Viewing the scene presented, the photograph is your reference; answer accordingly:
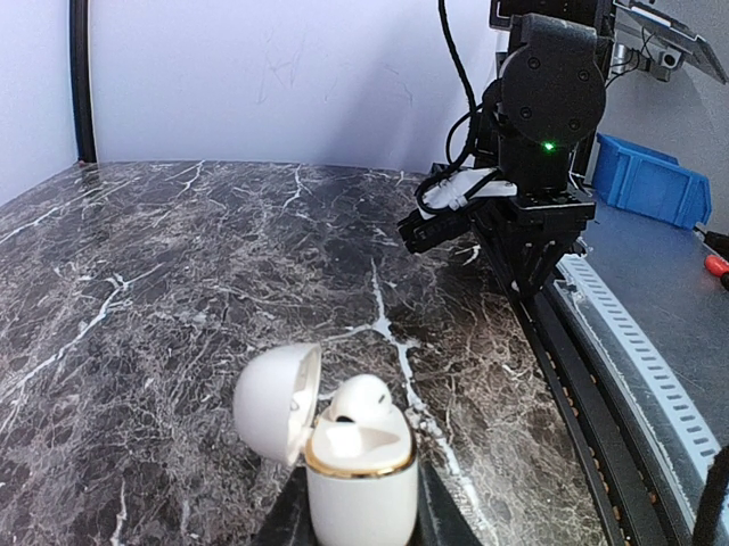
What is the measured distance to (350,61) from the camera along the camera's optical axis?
0.612 metres

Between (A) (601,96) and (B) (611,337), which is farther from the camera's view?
(B) (611,337)

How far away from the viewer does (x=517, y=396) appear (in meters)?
0.225

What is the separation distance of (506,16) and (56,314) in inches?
15.77

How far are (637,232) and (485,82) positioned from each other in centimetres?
36.4

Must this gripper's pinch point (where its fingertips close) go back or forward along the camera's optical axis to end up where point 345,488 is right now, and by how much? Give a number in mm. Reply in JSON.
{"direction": "back", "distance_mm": 31}

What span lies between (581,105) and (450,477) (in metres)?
0.202

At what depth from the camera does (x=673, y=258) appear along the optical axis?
43.4cm

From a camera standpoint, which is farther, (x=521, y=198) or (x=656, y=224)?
(x=656, y=224)

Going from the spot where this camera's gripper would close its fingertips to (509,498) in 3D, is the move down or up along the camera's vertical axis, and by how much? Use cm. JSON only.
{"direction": "down", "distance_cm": 5.8}

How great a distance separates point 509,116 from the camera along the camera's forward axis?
18.1 centimetres

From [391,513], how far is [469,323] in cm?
24.2

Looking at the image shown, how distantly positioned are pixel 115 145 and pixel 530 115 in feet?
2.650

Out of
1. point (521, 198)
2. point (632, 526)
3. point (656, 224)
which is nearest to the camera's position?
point (632, 526)

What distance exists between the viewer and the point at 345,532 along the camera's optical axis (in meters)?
0.061

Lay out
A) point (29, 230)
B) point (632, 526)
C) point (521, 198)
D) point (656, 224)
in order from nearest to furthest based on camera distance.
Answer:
point (632, 526), point (521, 198), point (29, 230), point (656, 224)

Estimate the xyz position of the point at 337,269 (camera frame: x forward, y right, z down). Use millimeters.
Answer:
(345, -15, -5)

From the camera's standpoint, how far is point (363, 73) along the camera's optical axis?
621 mm

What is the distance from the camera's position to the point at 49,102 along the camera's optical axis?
539mm

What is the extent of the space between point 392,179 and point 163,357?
1.472 feet

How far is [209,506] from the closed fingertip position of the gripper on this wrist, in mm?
105

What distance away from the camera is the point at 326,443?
6.9cm

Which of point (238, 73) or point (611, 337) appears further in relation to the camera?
point (238, 73)

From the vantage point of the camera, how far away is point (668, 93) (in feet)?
2.398

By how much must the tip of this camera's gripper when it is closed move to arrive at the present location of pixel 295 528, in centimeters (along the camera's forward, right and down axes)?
(-2.7, -1.4, -0.4)

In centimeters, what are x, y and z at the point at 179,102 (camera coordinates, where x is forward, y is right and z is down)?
(64.8, -33.7, -32.9)

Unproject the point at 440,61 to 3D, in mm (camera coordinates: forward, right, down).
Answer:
(605, 149, -372)
